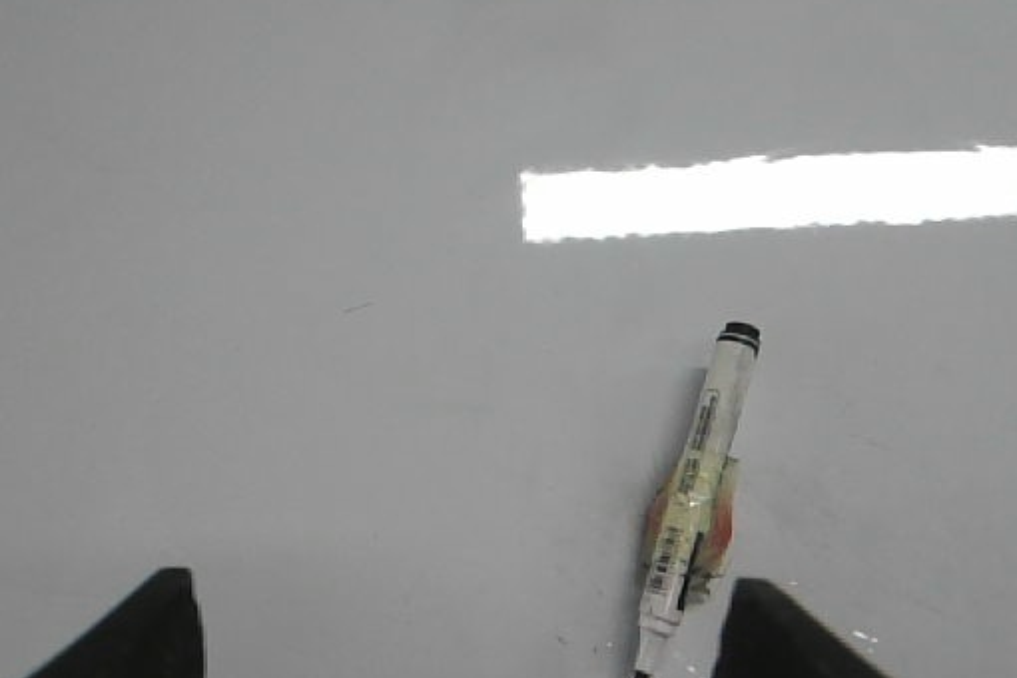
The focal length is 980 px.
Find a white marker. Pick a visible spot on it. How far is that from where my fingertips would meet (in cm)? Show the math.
Where the fingertips would meet: at (460, 642), depth ~ 11.6 cm
White marker: at (690, 517), depth ~ 34.4 cm
Forward = object depth - fingertip depth = 34.4 - 11.6 = 22.8 cm
Right of the fingertips ~ 8.0 cm
Down from the fingertips ~ 2.1 cm
Straight-line distance = sqrt(forward**2 + right**2 + down**2) = sqrt(22.8**2 + 8.0**2 + 2.1**2) = 24.3 cm
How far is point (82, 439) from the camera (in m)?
0.381
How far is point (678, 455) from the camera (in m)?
0.374
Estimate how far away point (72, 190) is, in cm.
41.1
